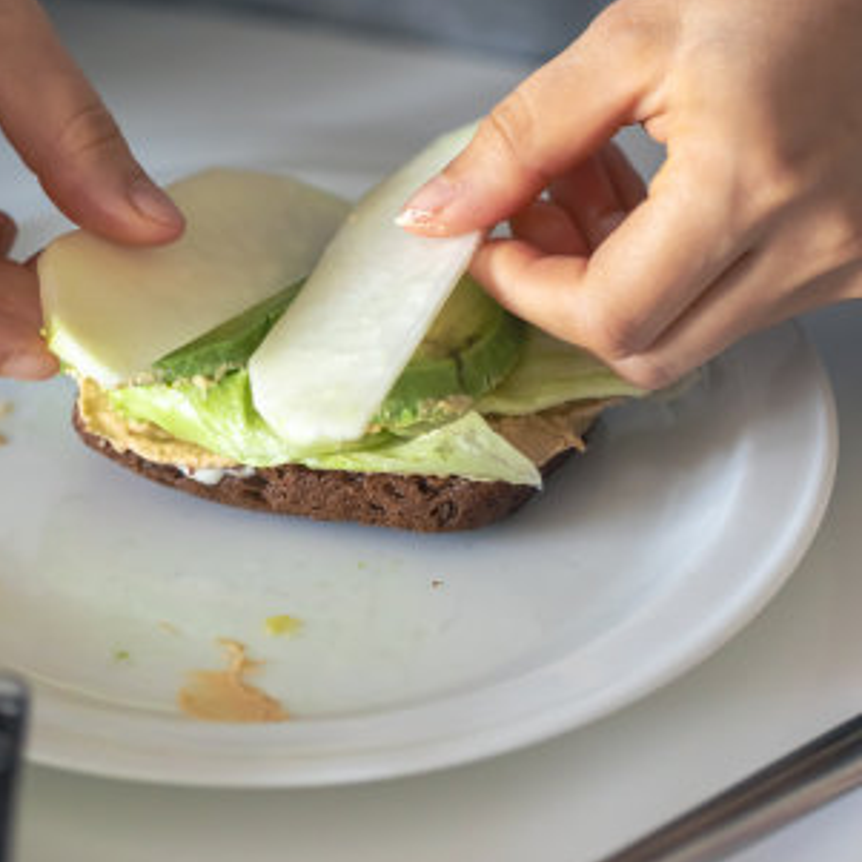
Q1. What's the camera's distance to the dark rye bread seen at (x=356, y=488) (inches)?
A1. ~22.8 inches.

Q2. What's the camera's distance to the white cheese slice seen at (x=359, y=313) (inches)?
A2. ~22.3 inches.

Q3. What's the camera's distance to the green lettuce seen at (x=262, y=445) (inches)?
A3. ~22.5 inches.

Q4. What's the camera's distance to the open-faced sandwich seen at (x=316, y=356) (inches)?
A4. ~22.2 inches.

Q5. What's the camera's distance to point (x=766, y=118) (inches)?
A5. ~21.5 inches.

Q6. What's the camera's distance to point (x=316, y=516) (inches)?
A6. ~23.0 inches.

